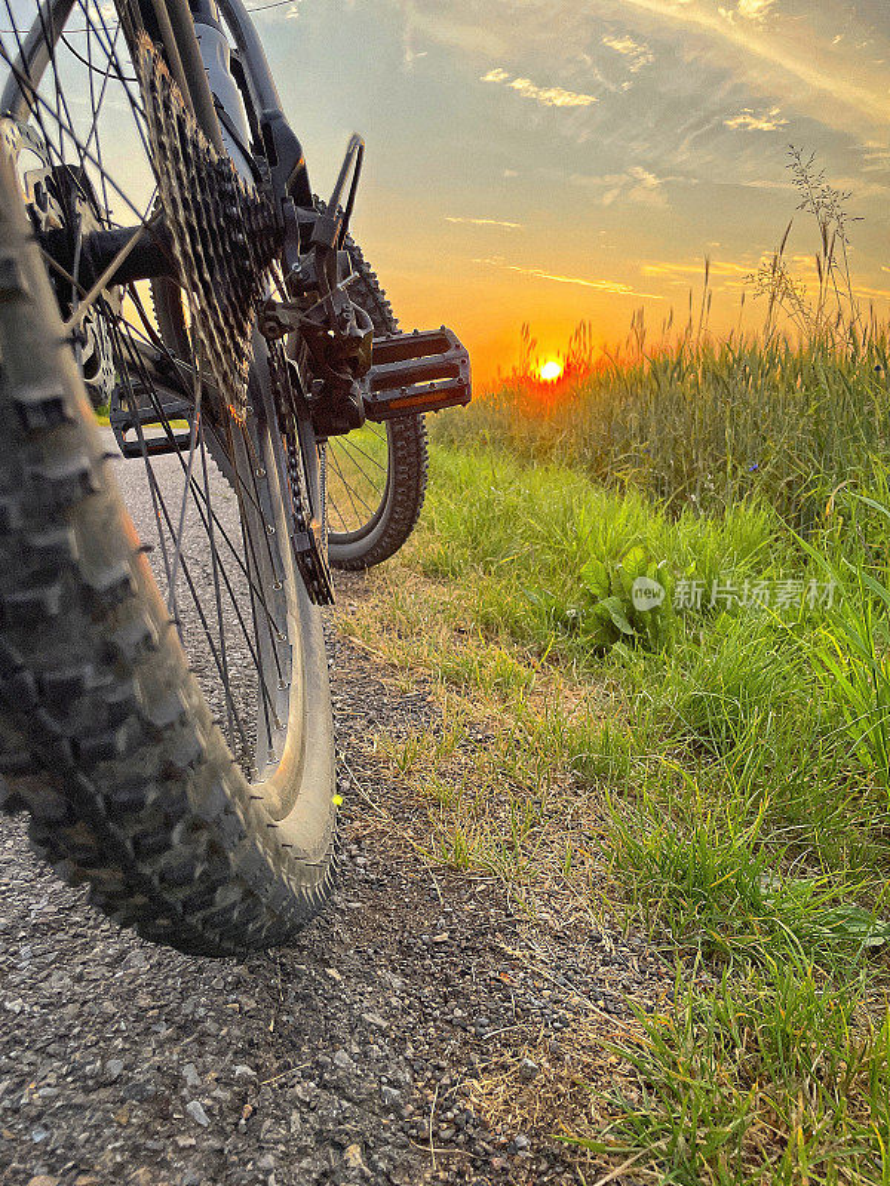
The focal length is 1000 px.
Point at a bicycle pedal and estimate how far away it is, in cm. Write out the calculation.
Location: (417, 374)
Opposite edges: (365, 395), (469, 356)
Span in pixels = sqrt((469 - 365)^2 + (395 - 356)^2) = 111 px
Real span ≈ 10.0 cm
Distance = focal length * real span / span in pixels = 1000 * 10.0 / 111 = 90.1 cm
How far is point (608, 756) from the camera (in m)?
0.73
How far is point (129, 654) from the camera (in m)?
0.39
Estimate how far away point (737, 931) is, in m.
0.60
